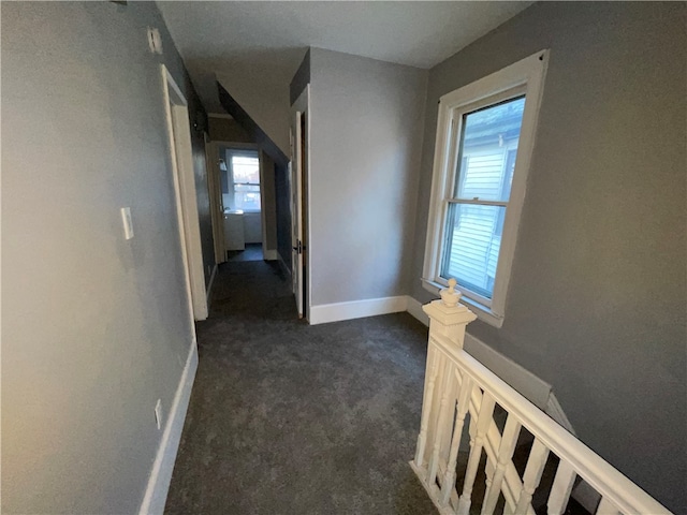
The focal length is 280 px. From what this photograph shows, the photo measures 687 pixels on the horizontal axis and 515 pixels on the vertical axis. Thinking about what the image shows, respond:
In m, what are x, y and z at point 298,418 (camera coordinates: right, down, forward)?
(-0.27, 0.98, 1.70)

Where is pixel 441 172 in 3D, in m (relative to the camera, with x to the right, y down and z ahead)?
(0.90, -0.78, 2.56)

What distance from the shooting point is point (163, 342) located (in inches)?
57.1

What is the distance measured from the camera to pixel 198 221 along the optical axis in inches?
112

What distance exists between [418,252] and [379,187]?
813 mm

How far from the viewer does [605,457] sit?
4.54ft

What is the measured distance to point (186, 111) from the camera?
2.54 meters

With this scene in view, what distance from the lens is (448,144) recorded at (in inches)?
97.9

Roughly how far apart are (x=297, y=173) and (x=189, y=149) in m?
1.07

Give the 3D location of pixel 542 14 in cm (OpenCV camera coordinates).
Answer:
(116, -142, 163)

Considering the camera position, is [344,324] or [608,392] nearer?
[608,392]

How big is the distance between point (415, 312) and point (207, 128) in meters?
4.12

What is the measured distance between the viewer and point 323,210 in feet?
8.57

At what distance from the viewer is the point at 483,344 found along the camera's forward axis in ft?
7.14

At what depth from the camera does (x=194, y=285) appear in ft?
9.39

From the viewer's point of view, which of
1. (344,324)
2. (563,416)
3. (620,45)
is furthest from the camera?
(344,324)

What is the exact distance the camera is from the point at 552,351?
5.49ft

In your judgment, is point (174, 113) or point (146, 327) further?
point (174, 113)

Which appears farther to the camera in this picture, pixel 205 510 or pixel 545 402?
pixel 545 402

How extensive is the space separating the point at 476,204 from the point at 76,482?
2582 mm

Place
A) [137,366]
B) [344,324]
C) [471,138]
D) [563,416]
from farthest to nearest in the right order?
[344,324]
[471,138]
[563,416]
[137,366]

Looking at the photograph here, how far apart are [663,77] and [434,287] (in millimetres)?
1924

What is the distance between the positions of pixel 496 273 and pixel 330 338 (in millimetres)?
1504
